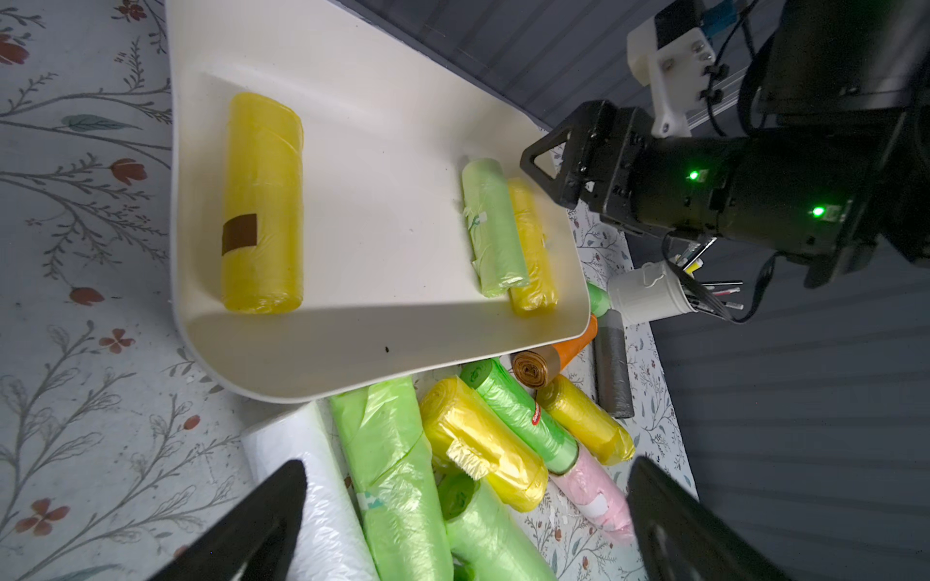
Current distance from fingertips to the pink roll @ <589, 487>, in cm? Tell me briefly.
30.6 centimeters from the fingertips.
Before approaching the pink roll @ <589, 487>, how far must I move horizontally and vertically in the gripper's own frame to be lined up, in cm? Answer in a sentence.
In the gripper's frame, pointing the fingers straight at the pink roll @ <589, 487> calls for a shift of 12.9 centimeters to the right and 23.3 centimeters down.
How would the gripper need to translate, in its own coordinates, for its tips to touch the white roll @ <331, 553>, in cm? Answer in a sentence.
Move 7.2 centimeters to the left, 11.0 centimeters down and 3.4 centimeters forward.
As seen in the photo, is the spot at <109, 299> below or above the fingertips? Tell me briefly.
The spot at <109, 299> appears above the fingertips in the photo.
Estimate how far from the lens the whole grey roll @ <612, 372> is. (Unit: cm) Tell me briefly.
Roughly 46.1 centimeters from the viewpoint.
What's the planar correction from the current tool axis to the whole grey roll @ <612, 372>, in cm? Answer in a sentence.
In the gripper's own frame, pointing the fingers straight at the whole grey roll @ <612, 372> calls for a shift of 20.9 centimeters to the right and 21.7 centimeters down.
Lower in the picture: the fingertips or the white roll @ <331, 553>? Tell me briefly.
In the picture, the white roll @ <331, 553> appears lower than the fingertips.
